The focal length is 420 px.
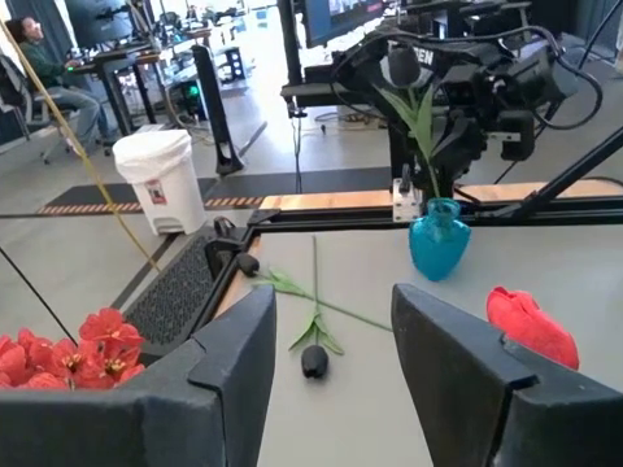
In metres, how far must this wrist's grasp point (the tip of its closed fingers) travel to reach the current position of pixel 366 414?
0.42

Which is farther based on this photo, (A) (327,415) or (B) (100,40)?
(B) (100,40)

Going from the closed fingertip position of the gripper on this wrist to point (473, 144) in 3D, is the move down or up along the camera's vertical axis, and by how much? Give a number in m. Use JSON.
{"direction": "up", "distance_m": 0.139}

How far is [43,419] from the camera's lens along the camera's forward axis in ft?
0.11

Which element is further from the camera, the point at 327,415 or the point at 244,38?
the point at 244,38

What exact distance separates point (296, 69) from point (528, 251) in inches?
37.32

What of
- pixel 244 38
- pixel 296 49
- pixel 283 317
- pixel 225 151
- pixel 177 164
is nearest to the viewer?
pixel 283 317

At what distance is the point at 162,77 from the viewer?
399.3 cm

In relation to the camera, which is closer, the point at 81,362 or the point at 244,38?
the point at 81,362

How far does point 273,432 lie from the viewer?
0.48m

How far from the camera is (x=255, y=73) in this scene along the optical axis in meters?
5.70

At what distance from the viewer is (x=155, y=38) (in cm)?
371.3

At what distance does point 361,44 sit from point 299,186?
2.15 metres

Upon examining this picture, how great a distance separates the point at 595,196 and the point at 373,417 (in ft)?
2.00

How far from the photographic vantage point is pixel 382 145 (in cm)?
336.9

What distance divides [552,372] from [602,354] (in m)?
0.56

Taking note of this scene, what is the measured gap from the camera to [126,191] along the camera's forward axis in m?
3.29

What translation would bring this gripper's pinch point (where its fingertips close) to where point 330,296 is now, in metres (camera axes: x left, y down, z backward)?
(-0.023, 0.080, -0.559)

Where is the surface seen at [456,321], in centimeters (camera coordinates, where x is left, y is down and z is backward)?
(-2.8, 1.7, -8.2)

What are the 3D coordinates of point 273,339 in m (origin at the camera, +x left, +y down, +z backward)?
(0.009, 0.025, -0.098)

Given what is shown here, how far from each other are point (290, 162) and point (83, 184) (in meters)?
1.85

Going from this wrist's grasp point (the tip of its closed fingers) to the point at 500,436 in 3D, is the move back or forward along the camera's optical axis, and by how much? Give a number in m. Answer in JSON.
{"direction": "back", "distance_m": 0.049}

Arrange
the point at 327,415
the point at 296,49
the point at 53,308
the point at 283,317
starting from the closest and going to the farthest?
the point at 327,415 → the point at 283,317 → the point at 296,49 → the point at 53,308

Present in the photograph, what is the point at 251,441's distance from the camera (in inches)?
3.01

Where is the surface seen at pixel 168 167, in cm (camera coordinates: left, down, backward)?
(81.8, -37.3, -236.2)

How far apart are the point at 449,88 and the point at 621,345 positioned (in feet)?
1.27

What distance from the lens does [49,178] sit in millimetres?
3859
